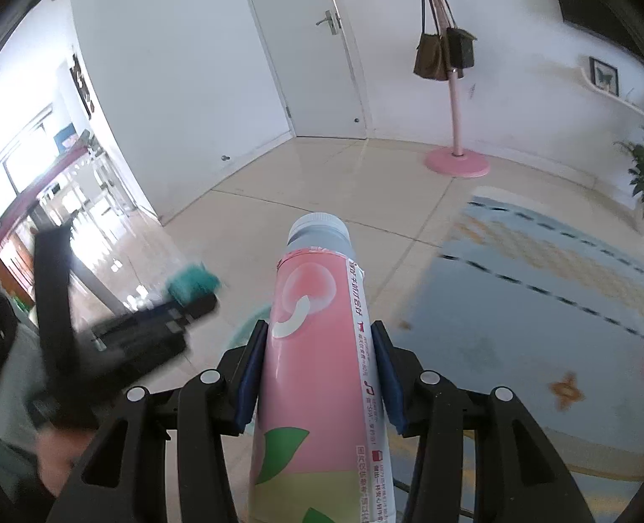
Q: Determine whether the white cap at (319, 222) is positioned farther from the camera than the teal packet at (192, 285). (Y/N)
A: N
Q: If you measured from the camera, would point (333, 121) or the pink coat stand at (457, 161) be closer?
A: the pink coat stand at (457, 161)
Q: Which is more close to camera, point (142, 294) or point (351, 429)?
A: point (351, 429)
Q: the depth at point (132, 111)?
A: 1123 mm
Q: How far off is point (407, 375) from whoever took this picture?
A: 78 mm
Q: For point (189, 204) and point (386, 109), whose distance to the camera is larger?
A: point (189, 204)
